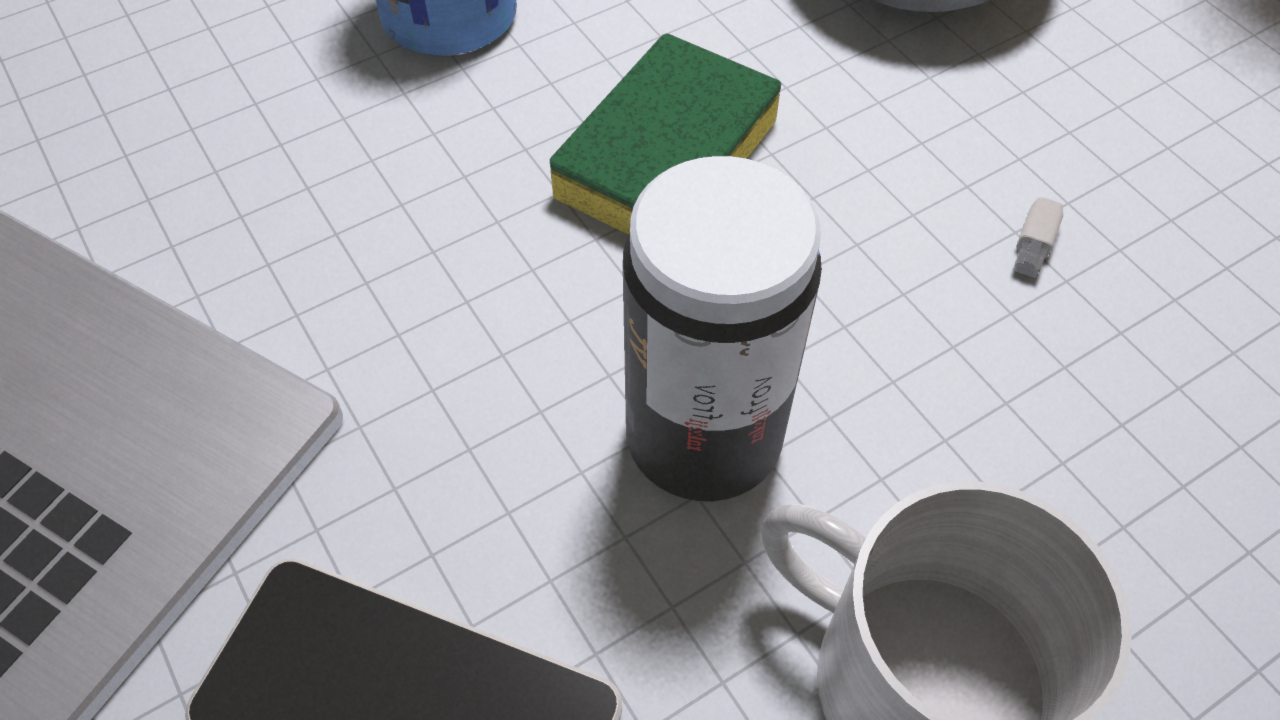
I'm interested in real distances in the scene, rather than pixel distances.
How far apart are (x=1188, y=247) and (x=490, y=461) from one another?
35.3cm

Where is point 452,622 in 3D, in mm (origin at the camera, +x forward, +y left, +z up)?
(429, 73, -102)

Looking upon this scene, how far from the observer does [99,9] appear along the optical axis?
0.64 meters

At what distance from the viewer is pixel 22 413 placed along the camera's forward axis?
1.559 ft

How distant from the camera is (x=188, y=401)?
478mm

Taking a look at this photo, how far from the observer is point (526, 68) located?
609mm

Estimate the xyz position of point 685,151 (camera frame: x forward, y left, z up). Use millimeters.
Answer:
(537, -22, 101)

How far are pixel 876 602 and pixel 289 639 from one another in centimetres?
22.9

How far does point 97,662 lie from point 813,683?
27.1 cm

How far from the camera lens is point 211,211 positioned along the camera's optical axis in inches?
21.76

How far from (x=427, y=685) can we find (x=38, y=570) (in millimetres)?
163

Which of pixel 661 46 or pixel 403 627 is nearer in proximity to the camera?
pixel 403 627

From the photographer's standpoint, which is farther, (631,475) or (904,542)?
(631,475)

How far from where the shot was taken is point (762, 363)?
37.5cm

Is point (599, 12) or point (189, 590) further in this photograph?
point (599, 12)

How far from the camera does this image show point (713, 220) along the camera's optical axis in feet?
1.19

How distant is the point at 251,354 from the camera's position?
49.2 centimetres
